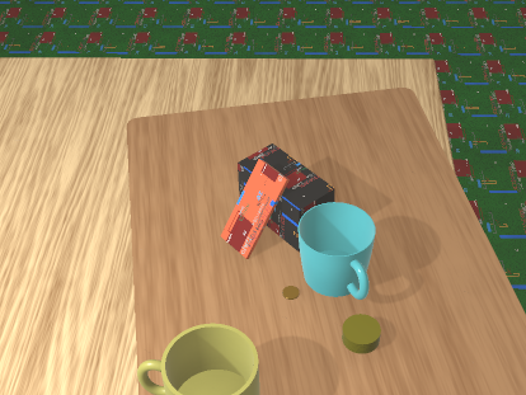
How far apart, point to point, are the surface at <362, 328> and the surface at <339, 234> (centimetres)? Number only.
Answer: 12.8
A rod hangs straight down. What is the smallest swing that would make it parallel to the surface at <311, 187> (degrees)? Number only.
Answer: 90
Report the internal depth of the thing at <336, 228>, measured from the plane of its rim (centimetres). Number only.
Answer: 6.9
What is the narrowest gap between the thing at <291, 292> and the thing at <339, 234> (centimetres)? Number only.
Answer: 1.3
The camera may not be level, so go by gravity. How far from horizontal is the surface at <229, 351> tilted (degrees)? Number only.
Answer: 90
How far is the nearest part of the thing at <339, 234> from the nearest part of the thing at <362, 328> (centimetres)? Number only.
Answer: 1.5
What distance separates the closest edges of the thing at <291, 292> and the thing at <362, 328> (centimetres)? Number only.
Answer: 6.7
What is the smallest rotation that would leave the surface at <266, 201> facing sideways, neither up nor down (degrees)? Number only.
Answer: 36
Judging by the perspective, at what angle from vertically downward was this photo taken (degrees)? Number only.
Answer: 47
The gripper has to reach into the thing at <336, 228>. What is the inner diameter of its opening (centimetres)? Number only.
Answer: 8.0
